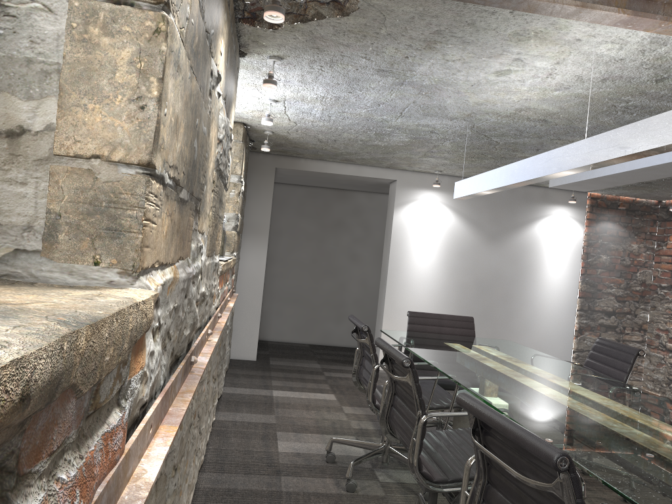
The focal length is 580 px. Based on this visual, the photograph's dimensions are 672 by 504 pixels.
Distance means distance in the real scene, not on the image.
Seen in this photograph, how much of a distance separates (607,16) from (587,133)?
2.09m

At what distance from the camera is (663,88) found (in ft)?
9.45

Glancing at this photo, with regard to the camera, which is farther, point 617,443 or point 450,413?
point 450,413

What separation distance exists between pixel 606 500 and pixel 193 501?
7.13ft

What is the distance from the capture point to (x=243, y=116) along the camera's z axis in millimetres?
4417

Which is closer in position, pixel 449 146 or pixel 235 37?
pixel 235 37

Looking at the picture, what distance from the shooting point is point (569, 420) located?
1.90 metres

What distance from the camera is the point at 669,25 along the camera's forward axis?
1.99 m

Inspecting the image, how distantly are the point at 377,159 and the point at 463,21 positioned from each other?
3392 mm

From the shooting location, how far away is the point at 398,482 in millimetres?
3098

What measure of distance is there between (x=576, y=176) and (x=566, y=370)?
104 inches

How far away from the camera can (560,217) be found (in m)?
6.45

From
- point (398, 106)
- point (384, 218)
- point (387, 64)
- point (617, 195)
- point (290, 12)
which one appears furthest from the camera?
point (384, 218)

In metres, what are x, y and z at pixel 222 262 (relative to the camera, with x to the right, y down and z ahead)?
(-0.62, 0.06, 3.18)

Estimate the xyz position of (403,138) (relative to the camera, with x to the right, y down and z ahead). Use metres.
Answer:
(0.54, -0.90, 4.61)

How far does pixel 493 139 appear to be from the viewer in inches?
172

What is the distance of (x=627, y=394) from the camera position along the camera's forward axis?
2.44 m

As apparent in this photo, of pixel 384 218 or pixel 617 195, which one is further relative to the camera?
pixel 384 218

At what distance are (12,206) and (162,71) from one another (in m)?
0.34

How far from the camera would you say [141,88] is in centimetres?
99

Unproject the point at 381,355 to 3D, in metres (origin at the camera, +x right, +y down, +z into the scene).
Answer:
(0.49, 1.10, 6.20)

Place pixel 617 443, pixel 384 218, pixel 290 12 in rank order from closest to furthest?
pixel 617 443, pixel 290 12, pixel 384 218

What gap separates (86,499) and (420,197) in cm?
577
